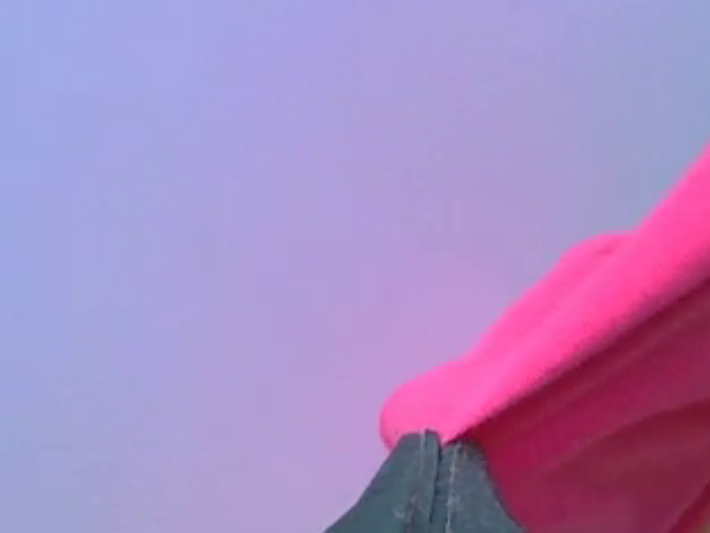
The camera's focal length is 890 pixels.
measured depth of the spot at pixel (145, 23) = 40.0 centimetres.
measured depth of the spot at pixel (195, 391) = 48.8 centimetres.
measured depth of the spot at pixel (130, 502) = 49.4 centimetres.
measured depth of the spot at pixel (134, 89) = 40.9 centimetres.
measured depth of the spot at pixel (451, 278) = 54.6 centimetres.
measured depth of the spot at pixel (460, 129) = 50.5 centimetres.
